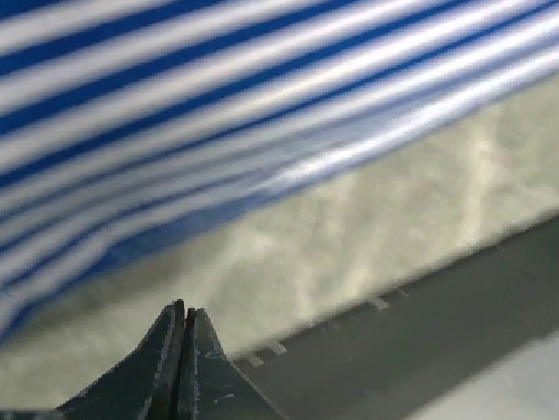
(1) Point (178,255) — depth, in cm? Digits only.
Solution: 15.9
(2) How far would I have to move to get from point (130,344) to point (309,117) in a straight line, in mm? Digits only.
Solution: 85
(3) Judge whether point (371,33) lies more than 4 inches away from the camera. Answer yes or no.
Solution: Yes.
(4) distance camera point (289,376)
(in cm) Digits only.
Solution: 22.7
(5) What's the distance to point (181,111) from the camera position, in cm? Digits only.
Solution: 13.5
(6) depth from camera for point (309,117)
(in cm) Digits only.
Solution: 16.3
